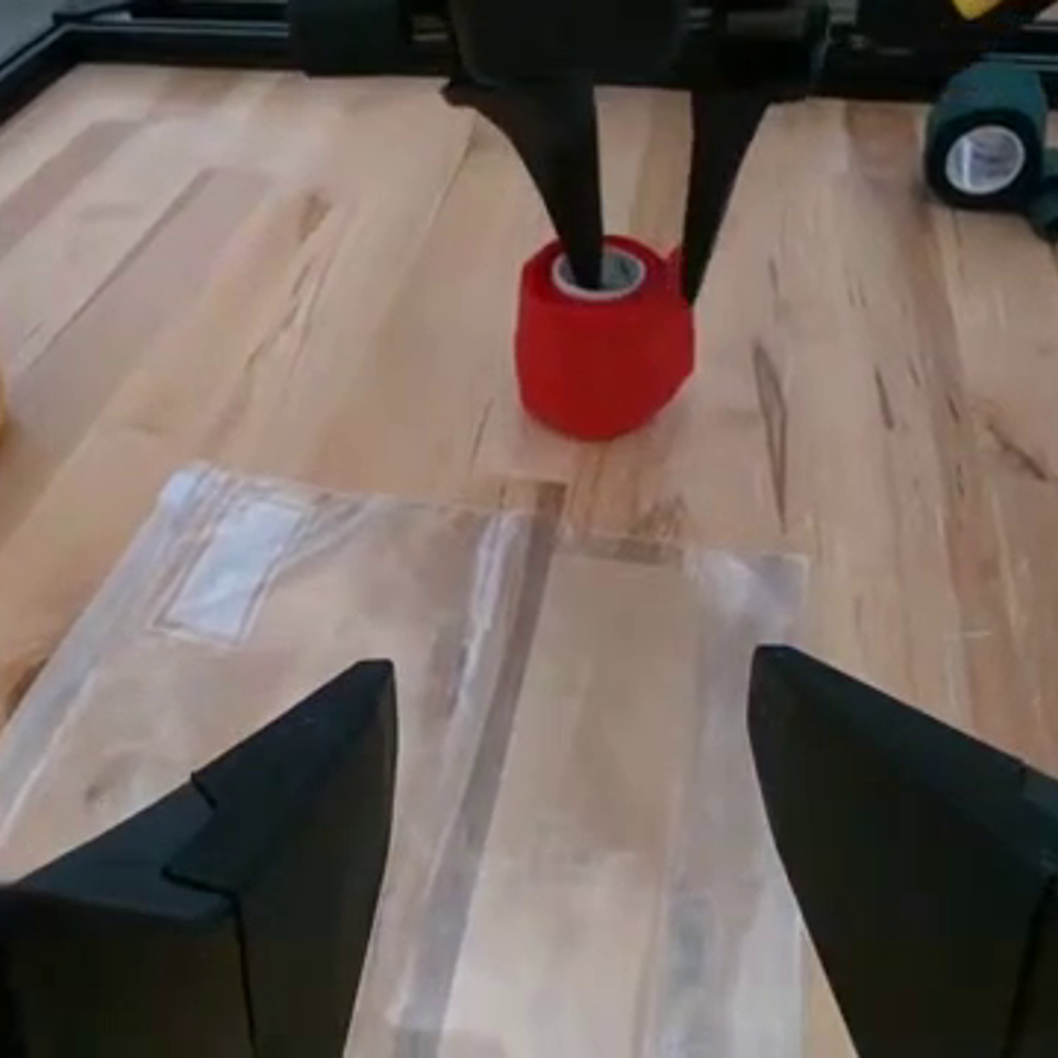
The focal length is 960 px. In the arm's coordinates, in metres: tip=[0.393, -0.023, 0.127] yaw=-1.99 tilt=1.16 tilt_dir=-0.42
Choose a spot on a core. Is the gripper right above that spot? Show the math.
Core: pixel (601, 271)
Spot straight below the gripper: below the picture
Error right in the picture ≈ 0.028 m
Error up in the picture ≈ 0.217 m
Picture right, in the arm's axes = (cos(yaw), sin(yaw)) = (cos(-1.99), sin(-1.99)) = (-0.407, -0.913)
Picture up, in the arm's axes = (-sin(yaw), cos(yaw)) = (0.913, -0.407)
Move = error right · picture right + error up · picture up = 0.028 · (-0.407, -0.913) + 0.217 · (0.913, -0.407) = (0.187, -0.114) m
Goal = tip + move = (0.393, -0.023) + (0.187, -0.114) = (0.580, -0.137) m
Distance to move = √(0.187² + (-0.114)²) = 0.219 m
Lined up (within 0.02 m)? 0.219 ≥ 0.02, so no
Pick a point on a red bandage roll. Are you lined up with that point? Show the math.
Red bandage roll: pixel (601, 342)
Spot straight below the gripper: below the picture
Error right in the picture ≈ 0.027 m
Error up in the picture ≈ 0.202 m
Picture right, in the arm's axes = (cos(yaw), sin(yaw)) = (cos(-1.99), sin(-1.99)) = (-0.407, -0.913)
Picture up, in the arm's axes = (-sin(yaw), cos(yaw)) = (0.913, -0.407)
Move = error right · picture right + error up · picture up = 0.027 · (-0.407, -0.913) + 0.202 · (0.913, -0.407) = (0.173, -0.107) m
Goal = tip + move = (0.393, -0.023) + (0.173, -0.107) = (0.566, -0.130) m
Distance to move = √(0.173² + (-0.107)²) = 0.203 m
Lined up (within 0.02 m)? 0.203 ≥ 0.02, so no
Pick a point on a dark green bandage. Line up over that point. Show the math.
Dark green bandage: pixel (1006, 142)
Spot straight below the gripper: below the picture
Error right in the picture ≈ 0.217 m
Error up in the picture ≈ 0.348 m
Picture right, in the arm's axes = (cos(yaw), sin(yaw)) = (cos(-1.99), sin(-1.99)) = (-0.407, -0.913)
Picture up, in the arm's axes = (-sin(yaw), cos(yaw)) = (0.913, -0.407)
Move = error right · picture right + error up · picture up = 0.217 · (-0.407, -0.913) + 0.348 · (0.913, -0.407) = (0.229, -0.340) m
Goal = tip + move = (0.393, -0.023) + (0.229, -0.340) = (0.622, -0.363) m
Distance to move = √(0.229² + (-0.340)²) = 0.410 m
Already lined up (within 0.02 m)? 0.410 ≥ 0.02, so no
